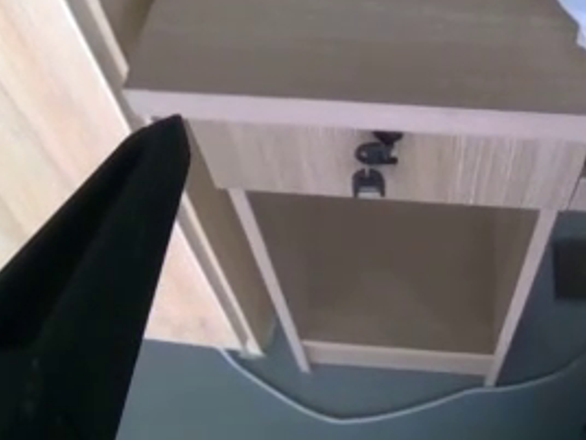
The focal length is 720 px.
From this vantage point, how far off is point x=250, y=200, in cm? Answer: 67.2 centimetres.
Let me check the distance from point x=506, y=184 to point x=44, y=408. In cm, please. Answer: 50.1 centimetres.
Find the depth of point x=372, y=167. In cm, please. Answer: 52.7 centimetres.
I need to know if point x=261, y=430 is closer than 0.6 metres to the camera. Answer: No.
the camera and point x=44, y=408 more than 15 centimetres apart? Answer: No.
